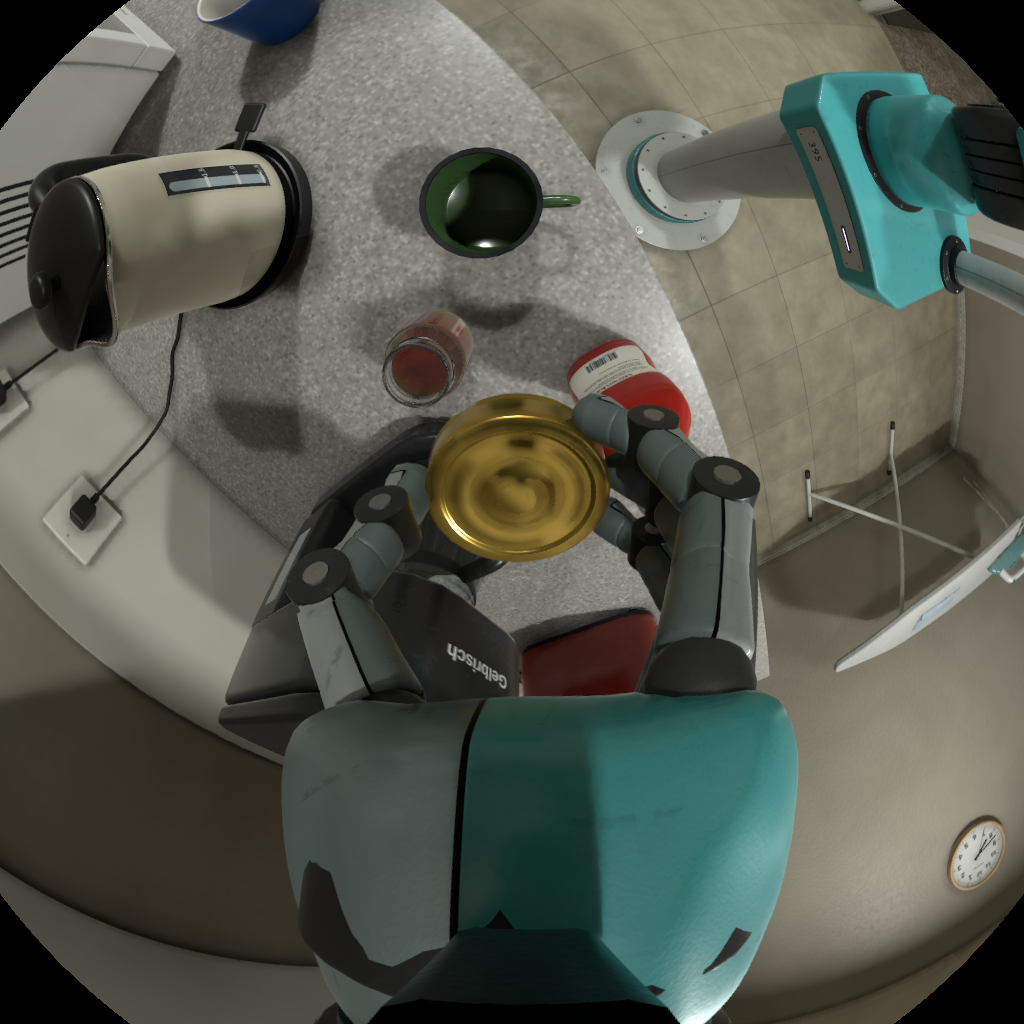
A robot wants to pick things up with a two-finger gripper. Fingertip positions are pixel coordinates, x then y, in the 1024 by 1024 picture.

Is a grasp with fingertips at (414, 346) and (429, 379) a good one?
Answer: No

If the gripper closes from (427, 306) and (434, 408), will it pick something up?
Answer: Yes

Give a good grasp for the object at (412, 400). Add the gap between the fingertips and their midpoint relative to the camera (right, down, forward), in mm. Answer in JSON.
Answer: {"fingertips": [[379, 372], [473, 336]], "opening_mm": 86, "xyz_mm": [-71, -127, 288]}

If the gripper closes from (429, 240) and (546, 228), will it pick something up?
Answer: Yes

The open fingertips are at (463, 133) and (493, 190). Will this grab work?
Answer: Yes

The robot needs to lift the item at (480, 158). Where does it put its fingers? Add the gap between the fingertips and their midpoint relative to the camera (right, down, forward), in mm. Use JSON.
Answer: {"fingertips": [[509, 184], [537, 163]], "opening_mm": 27, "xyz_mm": [8, -248, 206]}

